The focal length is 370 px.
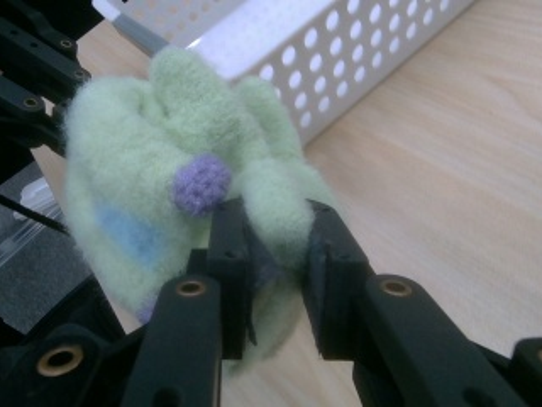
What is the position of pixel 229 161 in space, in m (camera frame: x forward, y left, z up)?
(0.094, 0.011, 0.011)

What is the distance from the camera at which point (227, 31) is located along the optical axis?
342 mm

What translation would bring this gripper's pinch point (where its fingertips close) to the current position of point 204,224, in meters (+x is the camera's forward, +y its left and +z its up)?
(-0.021, 0.015, 0.003)

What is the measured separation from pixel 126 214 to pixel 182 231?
0.59 inches

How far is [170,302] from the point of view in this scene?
0.061 meters

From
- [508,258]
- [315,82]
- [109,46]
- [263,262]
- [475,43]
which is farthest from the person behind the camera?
[109,46]

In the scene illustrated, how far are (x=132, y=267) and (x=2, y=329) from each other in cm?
47.9

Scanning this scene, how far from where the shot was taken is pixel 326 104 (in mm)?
227

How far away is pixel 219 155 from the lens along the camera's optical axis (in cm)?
9.4

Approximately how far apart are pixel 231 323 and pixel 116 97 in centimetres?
6.4

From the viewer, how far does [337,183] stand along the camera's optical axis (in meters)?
0.219

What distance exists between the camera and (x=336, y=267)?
7.2cm

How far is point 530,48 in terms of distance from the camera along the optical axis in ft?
0.752

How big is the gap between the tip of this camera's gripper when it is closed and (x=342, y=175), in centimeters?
12.0

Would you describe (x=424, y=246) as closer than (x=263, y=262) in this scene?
No

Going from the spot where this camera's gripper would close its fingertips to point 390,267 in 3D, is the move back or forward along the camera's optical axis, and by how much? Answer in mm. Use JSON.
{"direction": "forward", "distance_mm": 74}

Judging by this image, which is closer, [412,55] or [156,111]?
[156,111]

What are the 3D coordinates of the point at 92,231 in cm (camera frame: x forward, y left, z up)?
(9.6, 4.9, -0.8)

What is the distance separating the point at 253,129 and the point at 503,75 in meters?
0.196

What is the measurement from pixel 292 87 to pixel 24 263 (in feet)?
4.237

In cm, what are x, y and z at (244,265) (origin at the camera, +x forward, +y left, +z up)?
(6.8, 0.5, -1.1)

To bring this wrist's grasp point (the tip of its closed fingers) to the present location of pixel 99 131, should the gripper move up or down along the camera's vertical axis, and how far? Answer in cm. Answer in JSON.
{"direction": "up", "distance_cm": 2.7}

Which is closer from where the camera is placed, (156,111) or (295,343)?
(156,111)

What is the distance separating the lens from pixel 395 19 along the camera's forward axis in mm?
220

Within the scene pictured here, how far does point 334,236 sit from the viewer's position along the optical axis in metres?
0.080

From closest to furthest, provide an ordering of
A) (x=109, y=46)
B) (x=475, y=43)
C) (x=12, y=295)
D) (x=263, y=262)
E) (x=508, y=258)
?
(x=263, y=262) < (x=508, y=258) < (x=475, y=43) < (x=109, y=46) < (x=12, y=295)
